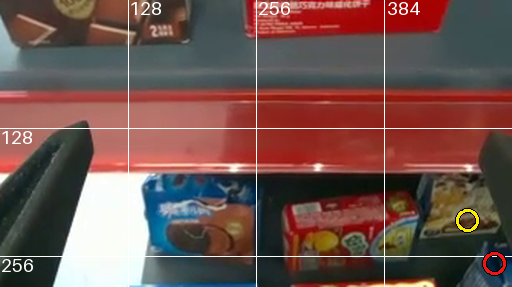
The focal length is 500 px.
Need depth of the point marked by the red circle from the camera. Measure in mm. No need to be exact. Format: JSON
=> {"answer_mm": 444}
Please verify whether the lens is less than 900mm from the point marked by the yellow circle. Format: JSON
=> {"answer": true}
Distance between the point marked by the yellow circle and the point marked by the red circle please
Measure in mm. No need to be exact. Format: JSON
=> {"answer_mm": 160}
